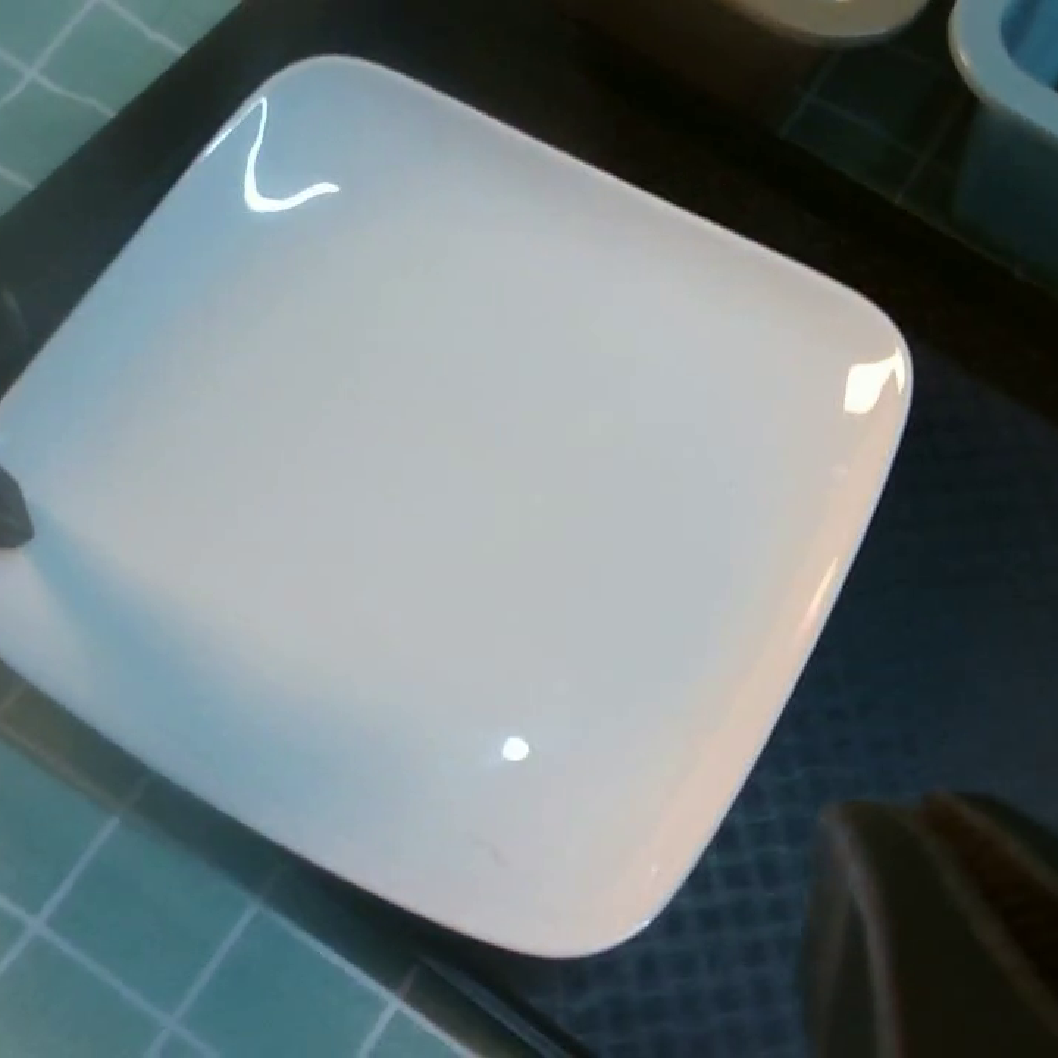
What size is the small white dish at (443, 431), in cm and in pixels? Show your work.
Actual size ≈ 24.8 cm
Edge pixels: (61, 326), (794, 679)
Apparent size = √((794 − 61)² + (679 − 326)²) = 814 px
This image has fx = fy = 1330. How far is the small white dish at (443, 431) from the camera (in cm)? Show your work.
Depth = focal length × actual size / apparent size = 1330 × 24.8 / 814 = 40.5 cm
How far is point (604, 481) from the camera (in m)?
0.415
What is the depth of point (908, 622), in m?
0.419
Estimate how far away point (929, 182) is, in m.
0.484
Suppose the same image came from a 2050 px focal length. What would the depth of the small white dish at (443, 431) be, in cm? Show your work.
Depth = focal length × actual size / apparent size = 2050 × 24.8 / 814 = 62.5 cm
